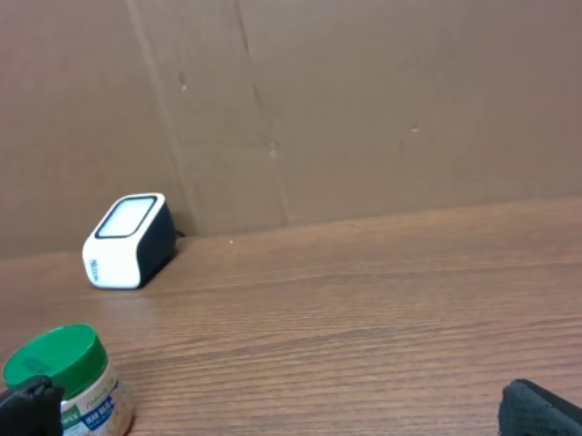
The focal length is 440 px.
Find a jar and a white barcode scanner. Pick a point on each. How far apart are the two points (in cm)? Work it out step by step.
Jar: at (65, 355), depth: about 31.3 cm
White barcode scanner: at (127, 249), depth: about 55.2 cm
Difference in the image plane: about 8.2 cm
Depth difference = 55.2 - 31.3 = 23.9 cm
Straight-line distance = sqrt(difference in the image plane^2 + depth difference^2) = sqrt(8.2^2 + 23.9^2) = 25.3 cm
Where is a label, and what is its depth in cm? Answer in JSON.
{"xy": [95, 412], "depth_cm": 31.8}
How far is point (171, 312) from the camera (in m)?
0.50
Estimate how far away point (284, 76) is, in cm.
56.9
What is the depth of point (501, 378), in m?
0.32
